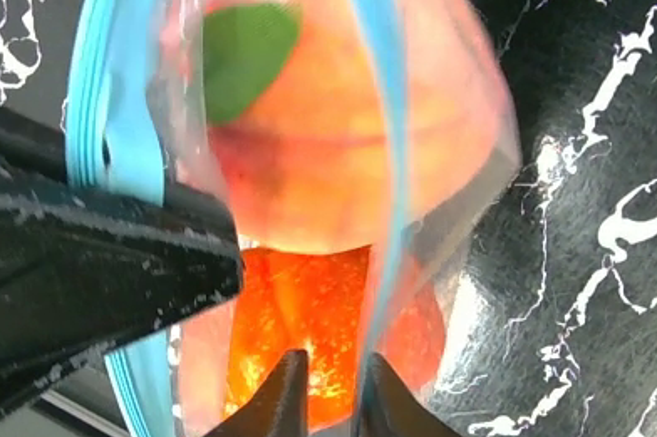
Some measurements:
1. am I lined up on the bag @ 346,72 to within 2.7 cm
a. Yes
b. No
b.
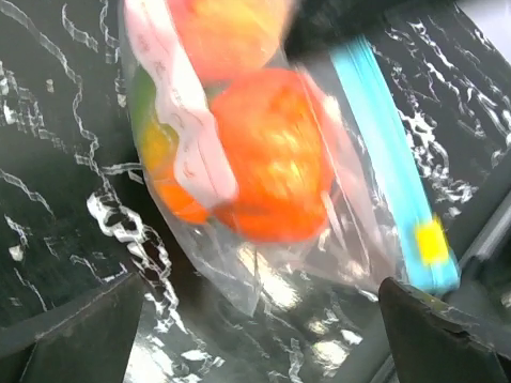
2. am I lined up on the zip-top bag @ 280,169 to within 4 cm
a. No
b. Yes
b.
